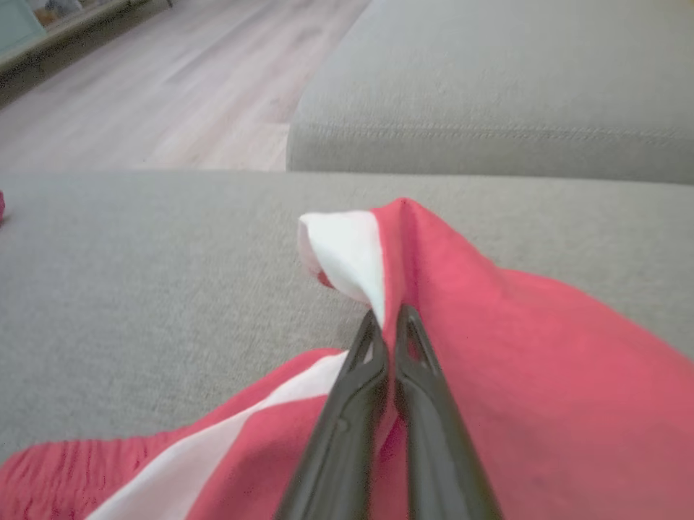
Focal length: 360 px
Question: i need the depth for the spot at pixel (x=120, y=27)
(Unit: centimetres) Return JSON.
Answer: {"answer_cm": 248.2}

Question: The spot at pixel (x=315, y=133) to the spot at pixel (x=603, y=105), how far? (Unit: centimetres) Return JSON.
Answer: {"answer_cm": 29.7}

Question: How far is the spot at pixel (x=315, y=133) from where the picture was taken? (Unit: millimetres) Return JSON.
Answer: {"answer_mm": 425}

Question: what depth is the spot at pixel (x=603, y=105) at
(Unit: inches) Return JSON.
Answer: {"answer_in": 12.6}

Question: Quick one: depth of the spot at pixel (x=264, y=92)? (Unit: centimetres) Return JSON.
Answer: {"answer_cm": 136.2}

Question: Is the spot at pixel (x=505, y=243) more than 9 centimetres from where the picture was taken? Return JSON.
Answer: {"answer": true}

